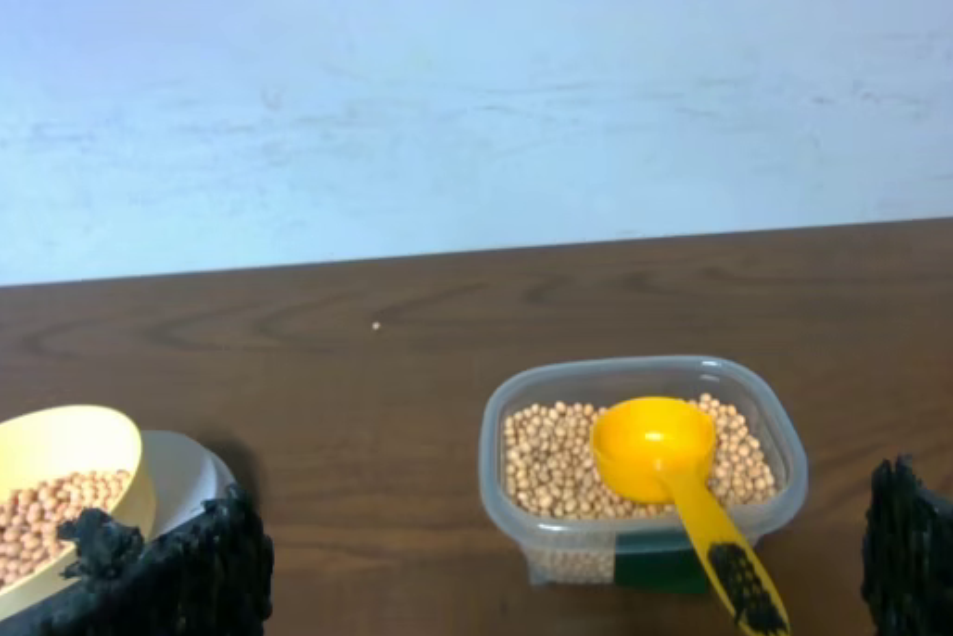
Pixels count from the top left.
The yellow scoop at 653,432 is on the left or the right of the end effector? right
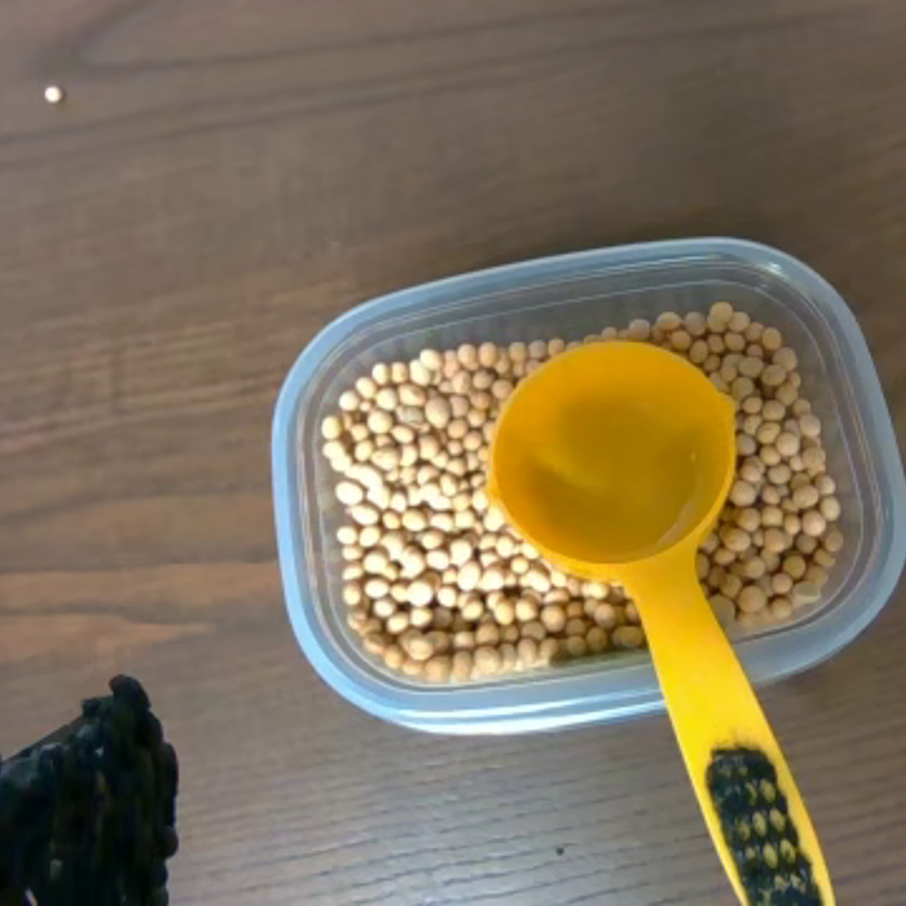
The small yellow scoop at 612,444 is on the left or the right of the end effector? right
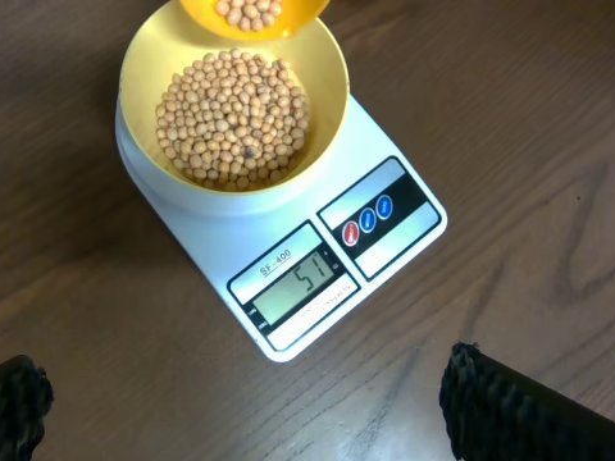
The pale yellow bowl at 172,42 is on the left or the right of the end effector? left
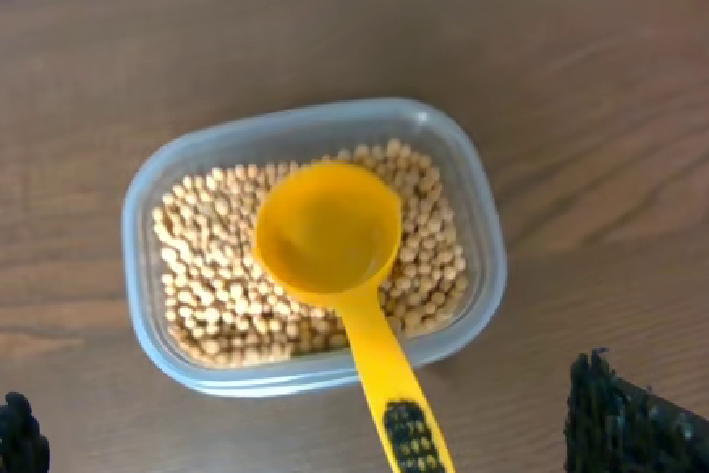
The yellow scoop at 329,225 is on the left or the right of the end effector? right
